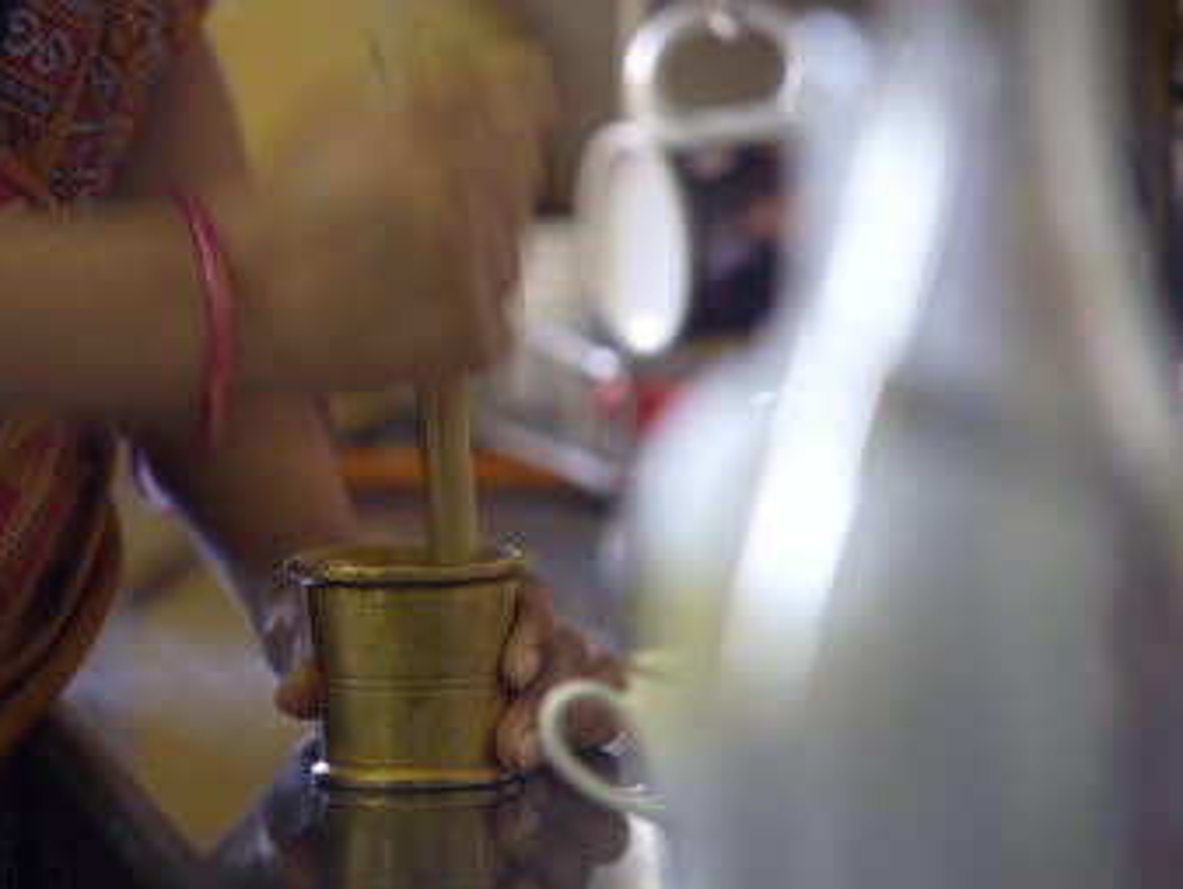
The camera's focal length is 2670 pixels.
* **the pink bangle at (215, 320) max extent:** 73mm
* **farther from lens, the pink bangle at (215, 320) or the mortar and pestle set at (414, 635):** the mortar and pestle set
